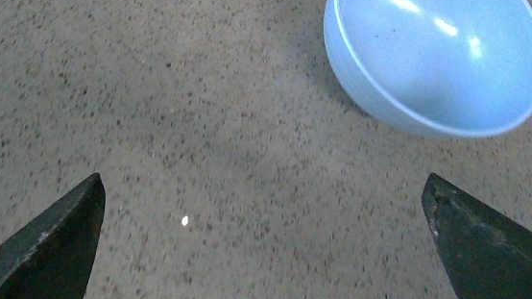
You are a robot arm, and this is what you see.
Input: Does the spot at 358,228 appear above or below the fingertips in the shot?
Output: Below
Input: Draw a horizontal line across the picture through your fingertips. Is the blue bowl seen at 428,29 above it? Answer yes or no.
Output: Yes
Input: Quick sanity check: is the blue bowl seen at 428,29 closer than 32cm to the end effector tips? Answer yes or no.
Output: Yes
